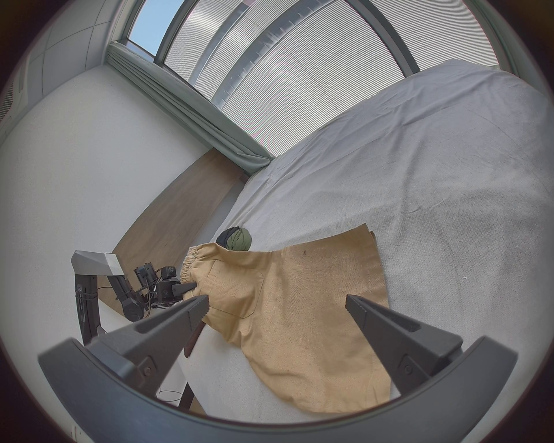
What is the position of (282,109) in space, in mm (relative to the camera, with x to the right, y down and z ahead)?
(45, -869, 987)

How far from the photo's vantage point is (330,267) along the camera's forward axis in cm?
22.9

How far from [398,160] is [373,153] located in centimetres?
9.0

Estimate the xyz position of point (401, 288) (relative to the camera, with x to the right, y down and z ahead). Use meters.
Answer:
(0.151, 0.081, 0.137)

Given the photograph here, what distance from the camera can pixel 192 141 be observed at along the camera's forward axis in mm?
1188

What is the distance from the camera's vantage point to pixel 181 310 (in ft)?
0.21

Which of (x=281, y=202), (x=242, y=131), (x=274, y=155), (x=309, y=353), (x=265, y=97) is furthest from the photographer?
(x=274, y=155)

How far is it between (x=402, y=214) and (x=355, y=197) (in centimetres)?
11.5

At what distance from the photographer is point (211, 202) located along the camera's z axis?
1126 mm

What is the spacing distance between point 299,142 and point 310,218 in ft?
2.94

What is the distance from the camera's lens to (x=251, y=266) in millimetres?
336

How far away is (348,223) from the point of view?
26.4 cm

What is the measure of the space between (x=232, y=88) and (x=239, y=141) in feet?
1.50

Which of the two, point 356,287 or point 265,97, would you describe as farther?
point 265,97

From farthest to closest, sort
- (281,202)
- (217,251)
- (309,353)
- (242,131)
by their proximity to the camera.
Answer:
1. (242,131)
2. (281,202)
3. (217,251)
4. (309,353)

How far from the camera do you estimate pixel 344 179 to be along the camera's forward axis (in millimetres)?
360

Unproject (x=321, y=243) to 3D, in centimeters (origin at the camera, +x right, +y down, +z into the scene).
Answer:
(8.3, 4.0, 26.3)

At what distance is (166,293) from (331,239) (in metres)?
0.38

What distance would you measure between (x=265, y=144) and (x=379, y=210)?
1241 mm

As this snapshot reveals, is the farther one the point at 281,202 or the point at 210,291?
the point at 281,202

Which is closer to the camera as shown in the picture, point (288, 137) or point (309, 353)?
point (309, 353)

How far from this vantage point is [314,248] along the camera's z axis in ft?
0.89

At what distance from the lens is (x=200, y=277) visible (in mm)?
292
